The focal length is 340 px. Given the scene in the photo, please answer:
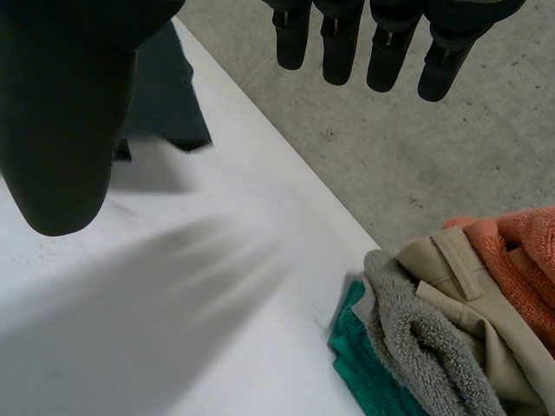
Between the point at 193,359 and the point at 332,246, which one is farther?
the point at 332,246

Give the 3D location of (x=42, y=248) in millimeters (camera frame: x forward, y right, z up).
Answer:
(183, -126, -23)

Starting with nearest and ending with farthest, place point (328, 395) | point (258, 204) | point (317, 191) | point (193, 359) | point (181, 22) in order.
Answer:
point (193, 359)
point (328, 395)
point (258, 204)
point (317, 191)
point (181, 22)

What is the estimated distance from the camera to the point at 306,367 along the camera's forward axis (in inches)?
10.56

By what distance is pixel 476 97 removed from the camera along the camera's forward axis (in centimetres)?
57.5

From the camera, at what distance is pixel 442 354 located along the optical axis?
0.226m

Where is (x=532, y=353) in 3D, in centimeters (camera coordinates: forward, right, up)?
(21.8, 16.6, -9.6)

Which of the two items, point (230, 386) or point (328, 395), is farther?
point (328, 395)

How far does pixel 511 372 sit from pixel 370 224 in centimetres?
46.0

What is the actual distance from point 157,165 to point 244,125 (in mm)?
284

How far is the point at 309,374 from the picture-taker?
26.5 cm

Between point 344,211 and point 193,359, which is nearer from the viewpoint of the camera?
point 193,359

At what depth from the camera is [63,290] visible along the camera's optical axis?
0.176 metres

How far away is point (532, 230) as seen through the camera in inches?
8.90

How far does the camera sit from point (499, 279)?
24.4 cm

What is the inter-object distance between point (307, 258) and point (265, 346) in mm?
158

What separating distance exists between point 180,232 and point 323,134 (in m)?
0.478

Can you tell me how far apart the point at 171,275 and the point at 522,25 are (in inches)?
25.42

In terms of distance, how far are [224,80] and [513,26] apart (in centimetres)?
50.6

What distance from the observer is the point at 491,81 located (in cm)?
56.3

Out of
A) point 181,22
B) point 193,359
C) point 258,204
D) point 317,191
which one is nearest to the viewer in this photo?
point 193,359

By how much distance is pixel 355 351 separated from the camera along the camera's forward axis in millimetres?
289

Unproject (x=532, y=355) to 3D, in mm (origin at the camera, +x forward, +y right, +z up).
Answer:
(218, 166, -97)
